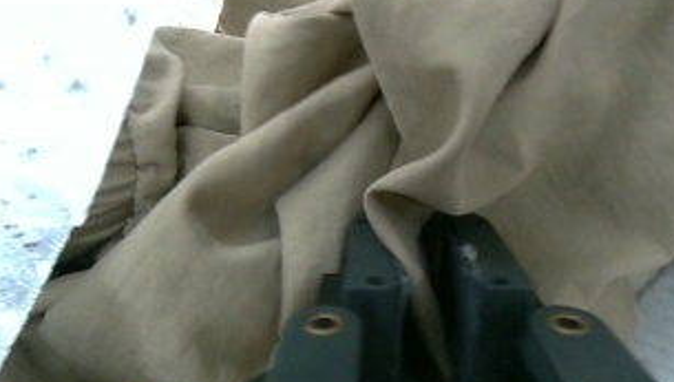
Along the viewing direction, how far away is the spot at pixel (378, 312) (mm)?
Its depth is about 71 mm.
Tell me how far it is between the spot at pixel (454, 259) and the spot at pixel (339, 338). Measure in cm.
roughly 2.8 cm
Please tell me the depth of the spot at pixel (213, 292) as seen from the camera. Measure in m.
That's 0.104 m.
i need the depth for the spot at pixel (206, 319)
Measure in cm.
10.4 cm, roughly.
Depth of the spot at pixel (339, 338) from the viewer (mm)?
Around 63 mm.
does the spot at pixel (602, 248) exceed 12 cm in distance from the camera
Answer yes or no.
no
